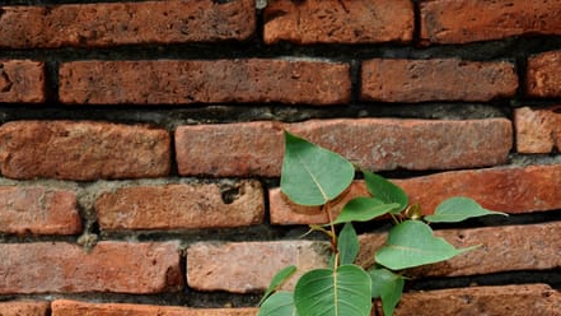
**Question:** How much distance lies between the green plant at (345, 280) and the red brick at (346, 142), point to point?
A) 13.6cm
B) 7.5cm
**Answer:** A

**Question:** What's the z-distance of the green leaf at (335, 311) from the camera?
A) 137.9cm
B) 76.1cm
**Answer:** B

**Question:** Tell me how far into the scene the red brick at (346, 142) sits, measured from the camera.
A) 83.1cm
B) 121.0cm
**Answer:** A

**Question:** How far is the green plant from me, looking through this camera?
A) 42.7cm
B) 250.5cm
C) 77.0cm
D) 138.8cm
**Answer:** C

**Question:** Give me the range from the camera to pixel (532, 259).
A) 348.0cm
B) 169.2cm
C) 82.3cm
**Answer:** C

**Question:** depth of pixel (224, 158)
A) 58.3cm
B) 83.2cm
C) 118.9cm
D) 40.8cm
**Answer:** B

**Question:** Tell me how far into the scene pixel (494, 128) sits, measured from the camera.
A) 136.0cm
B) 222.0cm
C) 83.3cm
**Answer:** C

